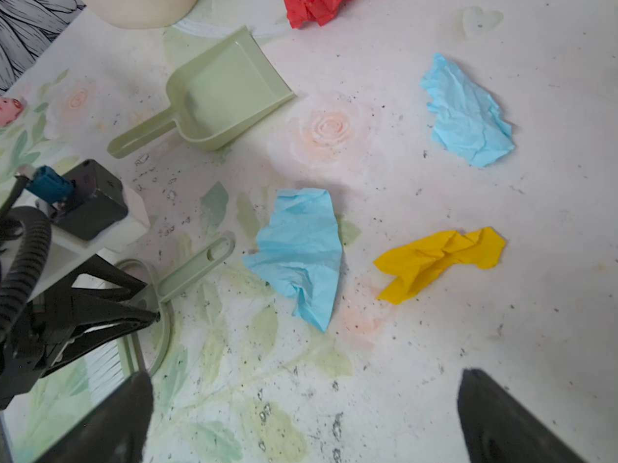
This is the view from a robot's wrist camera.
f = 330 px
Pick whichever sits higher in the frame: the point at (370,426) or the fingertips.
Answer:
The fingertips
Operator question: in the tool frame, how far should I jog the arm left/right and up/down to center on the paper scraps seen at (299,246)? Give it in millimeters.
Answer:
Left by 3 mm / down by 58 mm
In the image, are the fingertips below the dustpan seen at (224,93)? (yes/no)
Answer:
Yes
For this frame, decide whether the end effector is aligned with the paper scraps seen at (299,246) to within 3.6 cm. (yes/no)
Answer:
No
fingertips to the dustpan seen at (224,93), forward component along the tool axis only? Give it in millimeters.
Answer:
Around 312 mm
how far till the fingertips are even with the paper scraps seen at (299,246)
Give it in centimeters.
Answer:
Around 15.3 cm
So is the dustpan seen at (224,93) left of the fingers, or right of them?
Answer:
Left
